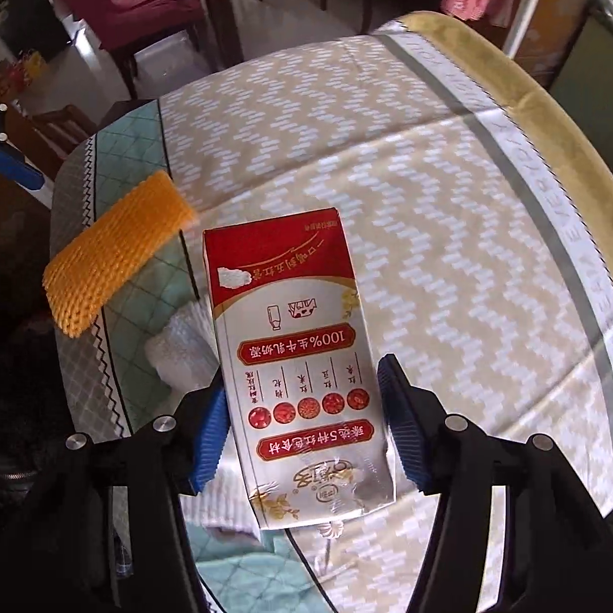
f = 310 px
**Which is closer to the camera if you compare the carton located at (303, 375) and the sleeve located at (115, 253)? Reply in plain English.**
Comparing the carton located at (303, 375) with the sleeve located at (115, 253), the nearer to the camera is the carton.

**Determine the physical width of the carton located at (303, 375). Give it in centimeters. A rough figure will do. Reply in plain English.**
The true width of the carton located at (303, 375) is 5 centimeters.

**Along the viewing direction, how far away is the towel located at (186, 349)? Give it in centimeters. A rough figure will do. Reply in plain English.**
From the lens, the towel located at (186, 349) is about 19 centimeters away.

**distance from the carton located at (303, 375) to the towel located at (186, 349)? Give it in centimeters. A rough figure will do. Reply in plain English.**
The vector from the carton located at (303, 375) to the towel located at (186, 349) has a length of 12 centimeters.

